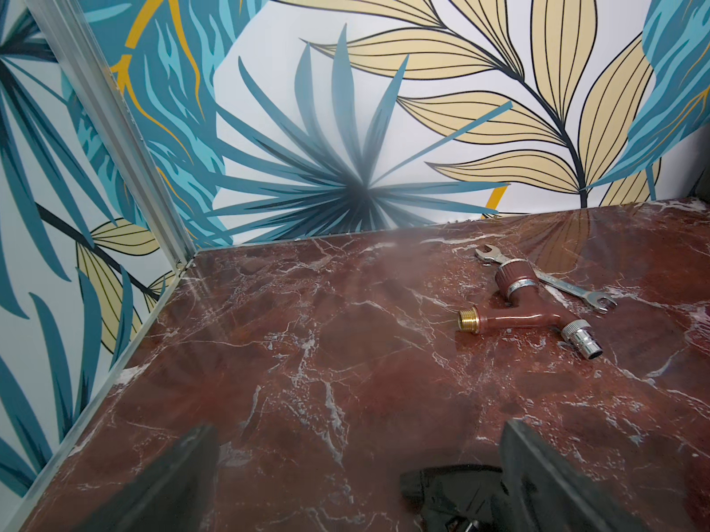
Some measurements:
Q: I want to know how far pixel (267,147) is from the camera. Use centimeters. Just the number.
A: 42.3
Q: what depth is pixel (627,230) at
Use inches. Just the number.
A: 15.7
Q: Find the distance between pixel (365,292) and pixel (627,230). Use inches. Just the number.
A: 14.3
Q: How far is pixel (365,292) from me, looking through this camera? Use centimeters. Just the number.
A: 36.0
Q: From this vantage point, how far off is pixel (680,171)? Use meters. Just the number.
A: 0.460
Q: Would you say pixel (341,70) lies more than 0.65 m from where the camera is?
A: no
